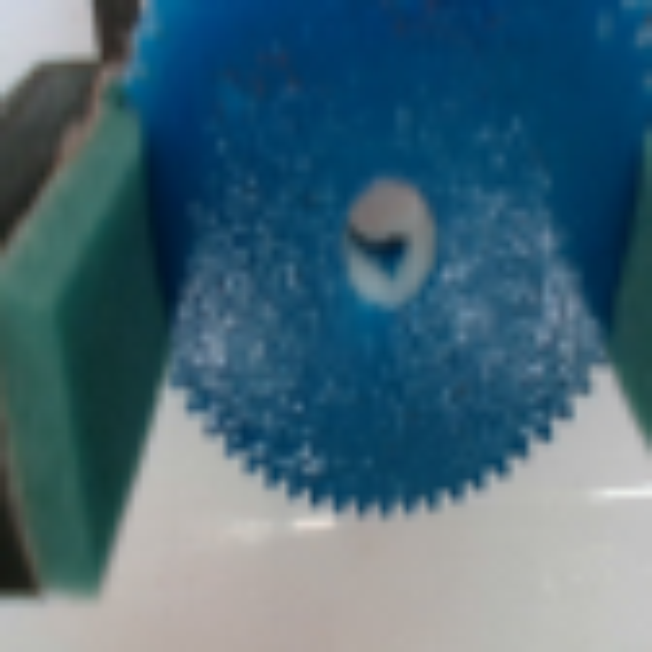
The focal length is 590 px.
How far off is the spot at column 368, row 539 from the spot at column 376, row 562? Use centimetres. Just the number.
2.1
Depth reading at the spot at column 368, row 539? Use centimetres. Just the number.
35.7
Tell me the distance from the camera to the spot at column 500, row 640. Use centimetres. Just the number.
39.3
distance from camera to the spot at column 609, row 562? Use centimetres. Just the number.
37.8
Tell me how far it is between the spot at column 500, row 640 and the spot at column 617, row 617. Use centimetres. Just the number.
9.1
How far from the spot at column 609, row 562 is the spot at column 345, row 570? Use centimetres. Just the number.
19.0
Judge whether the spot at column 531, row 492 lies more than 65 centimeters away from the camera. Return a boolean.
False
